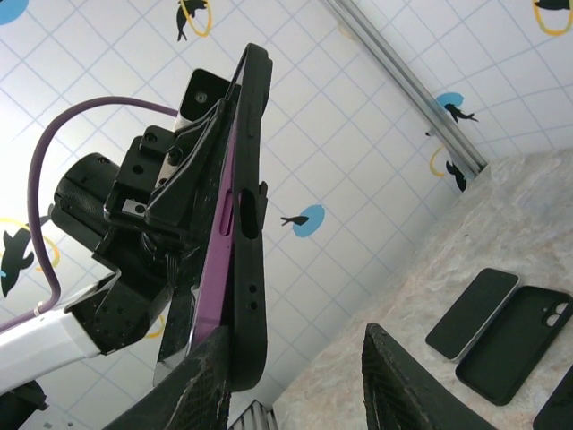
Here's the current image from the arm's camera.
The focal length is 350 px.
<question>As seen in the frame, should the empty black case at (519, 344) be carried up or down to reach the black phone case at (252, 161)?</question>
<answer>up</answer>
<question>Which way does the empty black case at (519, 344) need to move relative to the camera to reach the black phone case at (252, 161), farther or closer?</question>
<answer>closer</answer>
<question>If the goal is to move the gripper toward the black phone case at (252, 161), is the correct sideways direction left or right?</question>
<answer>left</answer>
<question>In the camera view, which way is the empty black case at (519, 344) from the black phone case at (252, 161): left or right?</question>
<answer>right</answer>
